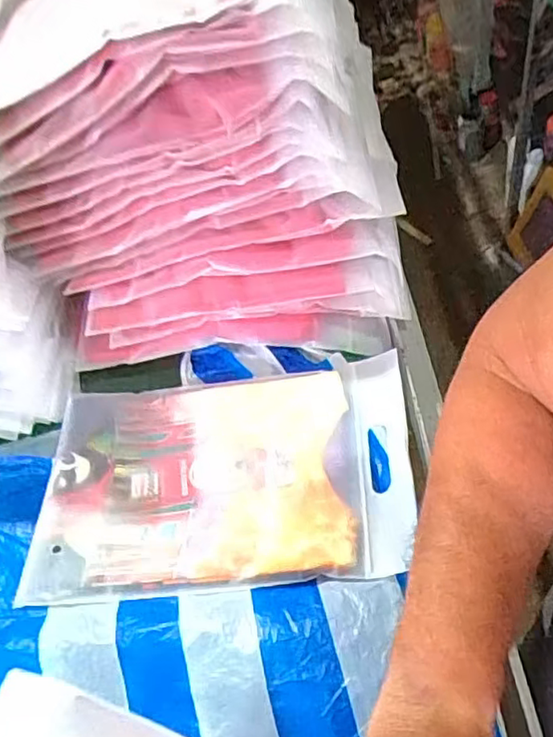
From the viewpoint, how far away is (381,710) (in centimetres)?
28.3

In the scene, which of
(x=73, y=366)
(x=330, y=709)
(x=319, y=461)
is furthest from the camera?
(x=73, y=366)

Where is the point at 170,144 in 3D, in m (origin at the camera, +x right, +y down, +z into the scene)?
(-0.090, -0.195, 0.605)

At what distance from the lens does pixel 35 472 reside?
0.664 meters

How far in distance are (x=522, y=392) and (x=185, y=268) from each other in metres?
0.425

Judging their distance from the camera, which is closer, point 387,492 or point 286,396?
point 387,492

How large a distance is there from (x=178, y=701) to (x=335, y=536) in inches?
7.30

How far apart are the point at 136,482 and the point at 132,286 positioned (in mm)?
209

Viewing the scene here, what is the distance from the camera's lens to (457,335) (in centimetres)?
195.5

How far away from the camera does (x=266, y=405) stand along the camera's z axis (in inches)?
26.08

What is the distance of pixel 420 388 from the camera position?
69.1 centimetres

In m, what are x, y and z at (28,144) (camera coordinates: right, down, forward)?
(-0.211, -0.190, 0.608)

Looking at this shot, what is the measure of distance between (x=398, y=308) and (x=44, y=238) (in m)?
0.365

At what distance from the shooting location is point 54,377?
70.3 centimetres

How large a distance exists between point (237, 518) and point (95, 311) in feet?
0.881

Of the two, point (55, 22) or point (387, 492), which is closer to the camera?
point (387, 492)

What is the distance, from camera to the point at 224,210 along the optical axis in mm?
646

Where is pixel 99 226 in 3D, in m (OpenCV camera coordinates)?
(-0.169, -0.134, 0.662)

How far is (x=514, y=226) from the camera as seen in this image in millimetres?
2047

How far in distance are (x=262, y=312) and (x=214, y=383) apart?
0.094 metres

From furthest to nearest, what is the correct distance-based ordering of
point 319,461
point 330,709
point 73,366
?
point 73,366, point 319,461, point 330,709

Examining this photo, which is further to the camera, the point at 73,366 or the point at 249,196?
the point at 73,366

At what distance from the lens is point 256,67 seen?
554 millimetres
